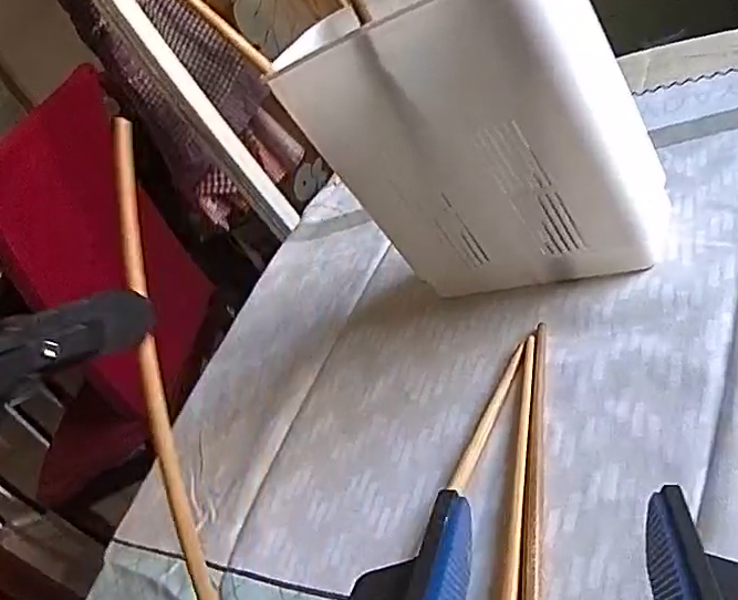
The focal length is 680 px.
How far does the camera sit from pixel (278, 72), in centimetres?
29.5 centimetres.
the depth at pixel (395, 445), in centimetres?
32.0 centimetres.
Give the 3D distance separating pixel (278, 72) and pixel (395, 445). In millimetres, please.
181 millimetres.
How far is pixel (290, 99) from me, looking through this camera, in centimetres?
30.3 centimetres.
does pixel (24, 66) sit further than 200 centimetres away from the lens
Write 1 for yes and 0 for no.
1
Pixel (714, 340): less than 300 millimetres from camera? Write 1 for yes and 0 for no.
1
